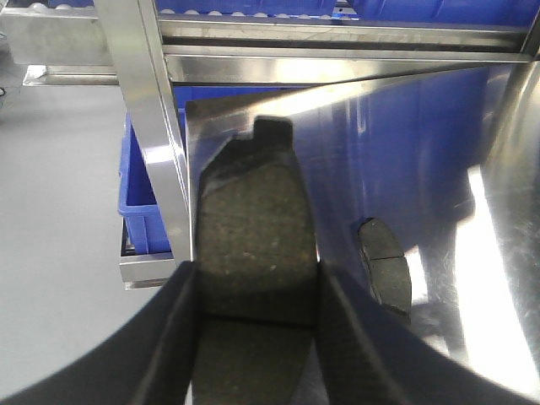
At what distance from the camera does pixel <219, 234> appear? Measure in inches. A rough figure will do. 4in.
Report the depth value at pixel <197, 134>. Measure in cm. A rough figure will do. That's 54cm.
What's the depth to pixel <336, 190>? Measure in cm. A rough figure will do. Roughly 46cm.
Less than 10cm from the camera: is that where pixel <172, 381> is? yes
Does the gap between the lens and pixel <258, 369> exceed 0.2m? no
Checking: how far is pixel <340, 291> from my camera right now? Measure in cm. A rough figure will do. Around 10cm.
